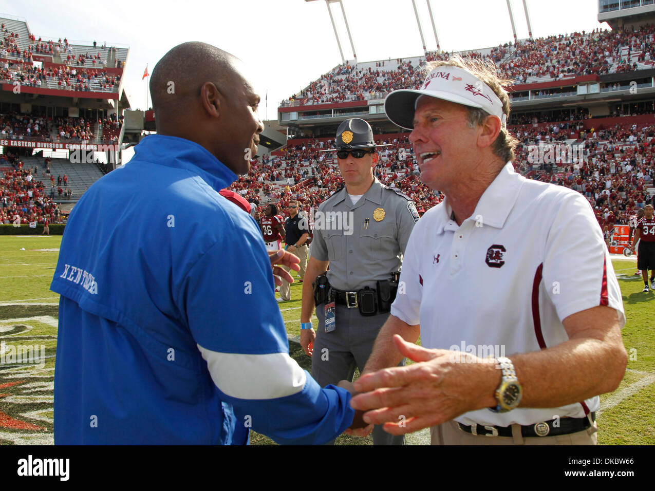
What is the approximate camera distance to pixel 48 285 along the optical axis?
11.5 meters

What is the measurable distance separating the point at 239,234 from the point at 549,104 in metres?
50.2

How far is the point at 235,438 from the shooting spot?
5.49 feet

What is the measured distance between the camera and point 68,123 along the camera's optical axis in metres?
47.2

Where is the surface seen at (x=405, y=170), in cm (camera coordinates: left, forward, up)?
(-642, 3949, 620)

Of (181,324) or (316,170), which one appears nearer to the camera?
(181,324)

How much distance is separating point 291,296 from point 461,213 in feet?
31.7

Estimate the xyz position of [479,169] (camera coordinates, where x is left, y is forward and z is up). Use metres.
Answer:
(-0.70, 2.21, 0.35)

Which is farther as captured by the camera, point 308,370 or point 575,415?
point 308,370

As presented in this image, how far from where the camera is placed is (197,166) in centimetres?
166

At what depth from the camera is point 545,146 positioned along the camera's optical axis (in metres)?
37.9

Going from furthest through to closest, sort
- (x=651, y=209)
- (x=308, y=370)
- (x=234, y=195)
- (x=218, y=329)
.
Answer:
(x=651, y=209), (x=308, y=370), (x=234, y=195), (x=218, y=329)

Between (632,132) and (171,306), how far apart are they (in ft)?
143

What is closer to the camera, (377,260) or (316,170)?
(377,260)

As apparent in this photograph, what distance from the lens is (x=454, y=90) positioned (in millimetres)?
2162

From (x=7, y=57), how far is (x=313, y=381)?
57.8 metres

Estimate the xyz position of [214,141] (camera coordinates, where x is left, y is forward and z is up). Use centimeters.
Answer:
(42, 175, 38)

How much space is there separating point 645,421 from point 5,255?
21.1m

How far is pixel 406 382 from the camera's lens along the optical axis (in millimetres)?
1332

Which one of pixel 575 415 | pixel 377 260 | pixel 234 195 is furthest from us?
pixel 234 195

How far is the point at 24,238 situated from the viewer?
28694mm

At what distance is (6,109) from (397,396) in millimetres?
56129

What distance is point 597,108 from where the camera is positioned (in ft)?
147
